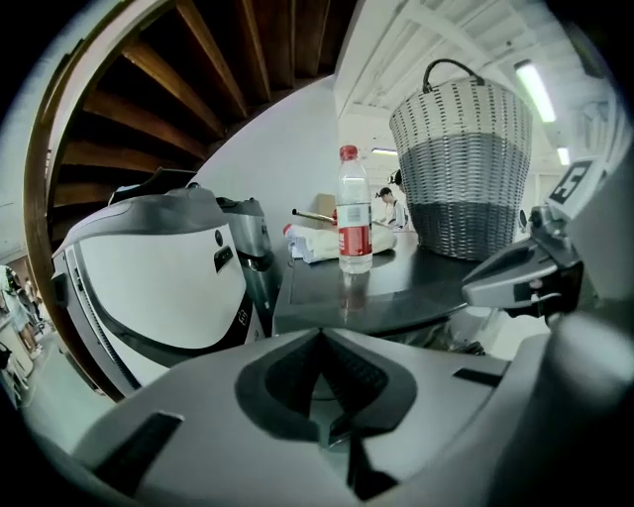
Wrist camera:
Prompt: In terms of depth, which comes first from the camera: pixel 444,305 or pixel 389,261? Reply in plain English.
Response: Of the two, pixel 444,305 and pixel 389,261, the one nearest the camera is pixel 444,305.

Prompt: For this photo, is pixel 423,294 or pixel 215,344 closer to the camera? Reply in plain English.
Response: Between pixel 423,294 and pixel 215,344, the lens is nearest to pixel 423,294.

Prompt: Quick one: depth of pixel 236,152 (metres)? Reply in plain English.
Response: From the viewpoint of this photo, pixel 236,152 is 1.148 meters away.

